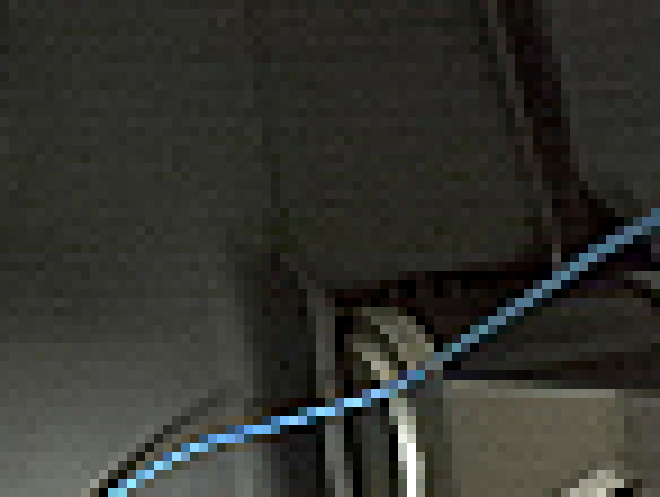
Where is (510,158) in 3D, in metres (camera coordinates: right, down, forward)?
(0.109, -0.055, 0.528)

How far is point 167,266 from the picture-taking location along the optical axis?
0.403 metres

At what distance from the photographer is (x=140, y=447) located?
38.0 cm

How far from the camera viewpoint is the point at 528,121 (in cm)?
53.0

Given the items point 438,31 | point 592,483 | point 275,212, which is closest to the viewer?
point 592,483

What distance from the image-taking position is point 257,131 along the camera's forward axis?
432 millimetres

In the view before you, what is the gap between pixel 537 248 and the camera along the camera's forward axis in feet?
1.702

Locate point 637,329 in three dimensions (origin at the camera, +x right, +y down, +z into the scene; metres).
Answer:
(0.165, 0.045, 0.467)

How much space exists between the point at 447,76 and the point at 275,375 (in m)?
0.231

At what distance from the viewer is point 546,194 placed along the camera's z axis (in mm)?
522

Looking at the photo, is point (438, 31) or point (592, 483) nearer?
point (592, 483)

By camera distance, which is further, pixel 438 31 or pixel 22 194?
pixel 438 31

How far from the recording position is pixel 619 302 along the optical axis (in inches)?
18.76

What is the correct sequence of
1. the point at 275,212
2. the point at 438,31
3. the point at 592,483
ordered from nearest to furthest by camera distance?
the point at 592,483
the point at 275,212
the point at 438,31

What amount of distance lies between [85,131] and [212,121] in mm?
65

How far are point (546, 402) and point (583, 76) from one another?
0.230 metres

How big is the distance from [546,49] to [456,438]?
10.82 inches

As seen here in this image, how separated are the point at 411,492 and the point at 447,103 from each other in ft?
0.845

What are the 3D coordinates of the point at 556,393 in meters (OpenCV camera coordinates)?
(0.098, 0.064, 0.371)

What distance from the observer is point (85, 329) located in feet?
1.263

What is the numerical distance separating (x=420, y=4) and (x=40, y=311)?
0.304 m

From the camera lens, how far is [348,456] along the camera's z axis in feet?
1.263

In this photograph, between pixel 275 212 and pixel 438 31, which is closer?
pixel 275 212
